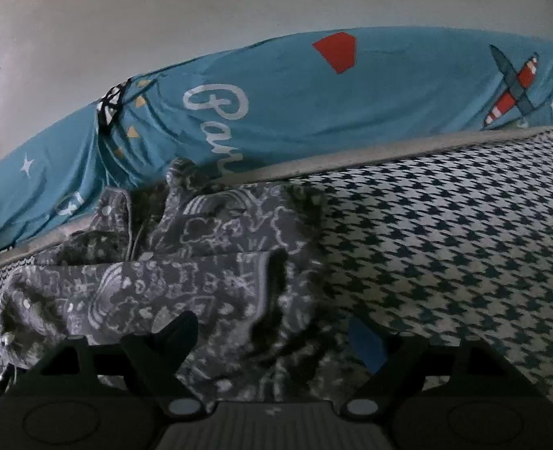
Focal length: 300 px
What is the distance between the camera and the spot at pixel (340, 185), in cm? ~34 cm
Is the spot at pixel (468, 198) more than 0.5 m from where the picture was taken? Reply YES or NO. NO
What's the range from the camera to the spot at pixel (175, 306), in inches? ~9 in
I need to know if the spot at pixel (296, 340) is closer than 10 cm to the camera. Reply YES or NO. NO
